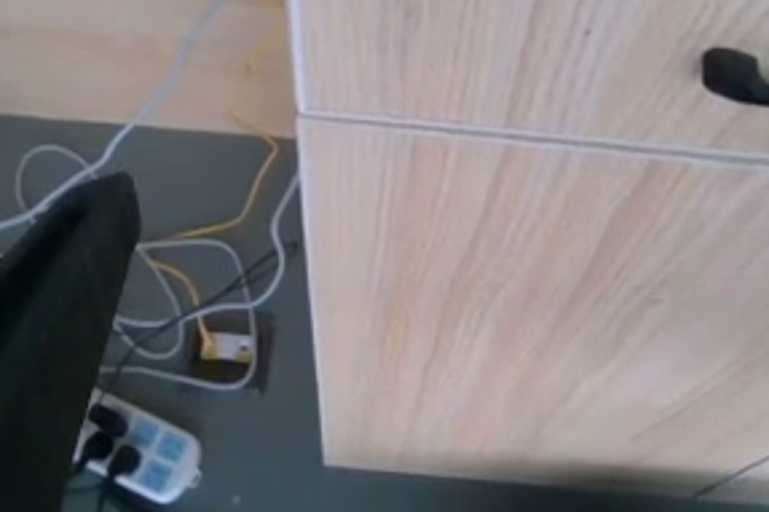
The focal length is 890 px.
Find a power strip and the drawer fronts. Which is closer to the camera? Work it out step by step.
Power strip: pixel (146, 440), depth ≈ 100.6 cm
Drawer fronts: pixel (628, 33), depth ≈ 32.6 cm
Depths: 32.6 < 100.6
Answer: drawer fronts
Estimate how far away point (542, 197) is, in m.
0.438
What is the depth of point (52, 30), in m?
1.011
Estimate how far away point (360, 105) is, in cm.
37.8
